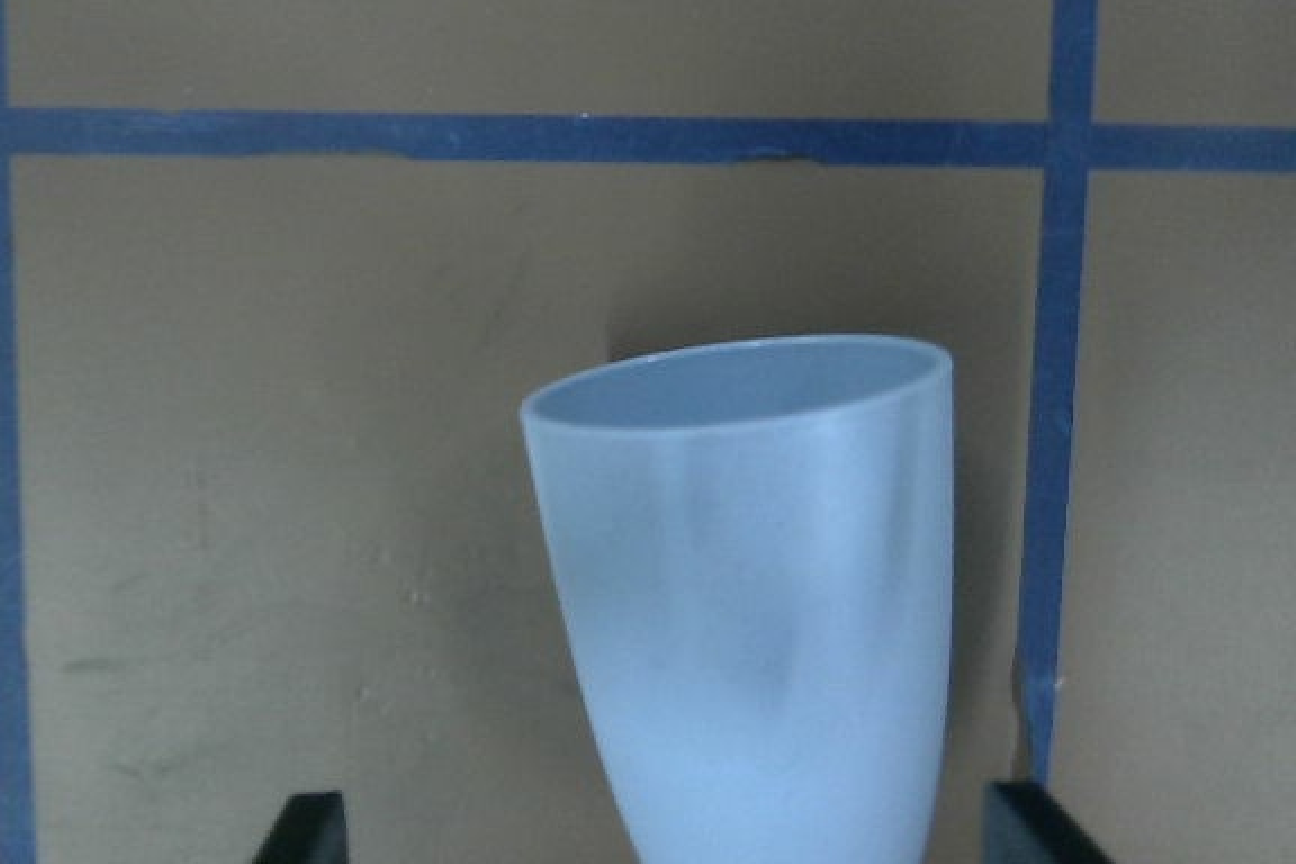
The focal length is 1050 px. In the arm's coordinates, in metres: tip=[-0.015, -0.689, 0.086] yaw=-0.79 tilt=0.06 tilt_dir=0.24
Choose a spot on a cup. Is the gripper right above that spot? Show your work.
Cup: at (757, 658)
Spot straight below the gripper: (646, 758)
Gap right in the image ≈ 0.018 m
Gap up in the image ≈ 0.021 m
Image right, in the arm's axes = (cos(yaw), sin(yaw)) = (cos(-0.79), sin(-0.79)) = (0.704, -0.710)
Image up, in the arm's axes = (-sin(yaw), cos(yaw)) = (0.710, 0.704)
Move = gap right × image right + gap up × image up = 0.018 × (0.704, -0.710) + 0.021 × (0.710, 0.704) = (0.028, 0.002) m
Target = tip + move = (-0.015, -0.689) + (0.028, 0.002) = (0.013, -0.687) m
Distance to move = √(0.028² + 0.002²) = 0.028 m
Lined up (within 0.02 m)? 0.028 ≥ 0.02, so no
